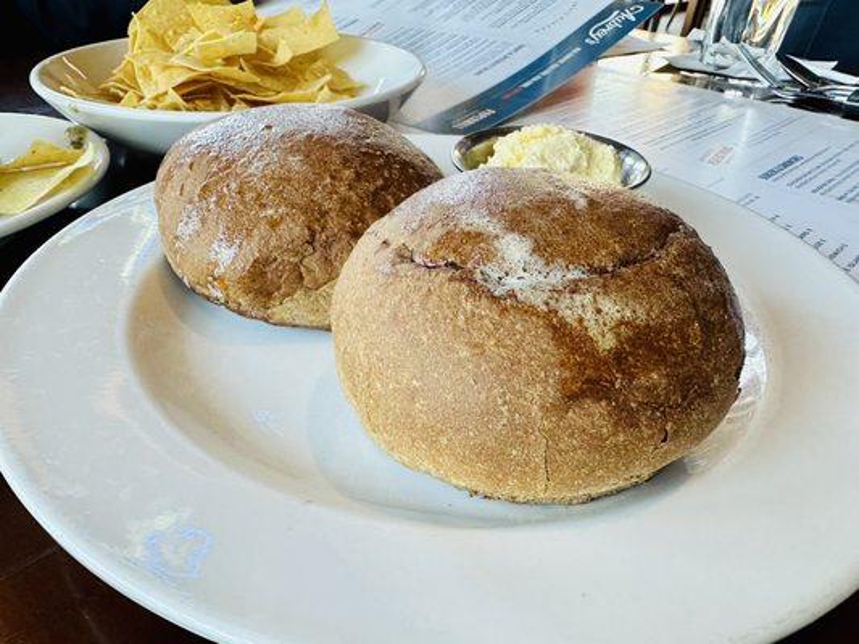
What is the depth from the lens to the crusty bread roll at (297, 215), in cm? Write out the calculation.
Edges: (156, 176), (443, 176)
Physical span parallel to the image plane ≈ 7.9 cm
Apparent span = 443 - 156 = 287 px
Focal length ≈ 710 px
Distance from the camera = focal length * physical span / apparent span = 710 * 7.9 / 287 = 19.5 cm
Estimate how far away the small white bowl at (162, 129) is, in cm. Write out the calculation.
Edges: (29, 85), (423, 77)
Physical span parallel to the image plane ≈ 17.7 cm
Apparent span = sqrt((423 - 29)^2 + (85 - 77)^2) = 394 px
Distance from the camera = focal length * physical span / apparent span = 710 * 17.7 / 394 = 31.9 cm
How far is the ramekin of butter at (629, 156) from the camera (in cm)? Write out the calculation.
Edges: (454, 144), (650, 165)
Physical span parallel to the image plane ≈ 6.8 cm
Apparent span = sqrt((650 - 454)^2 + (165 - 144)^2) = 197 px
Distance from the camera = focal length * physical span / apparent span = 710 * 6.8 / 197 = 24.5 cm
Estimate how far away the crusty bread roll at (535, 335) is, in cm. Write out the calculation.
Edges: (331, 335), (745, 335)
Physical span parallel to the image plane ≈ 7.7 cm
Apparent span = 745 - 331 = 414 px
Distance from the camera = focal length * physical span / apparent span = 710 * 7.7 / 414 = 13.2 cm
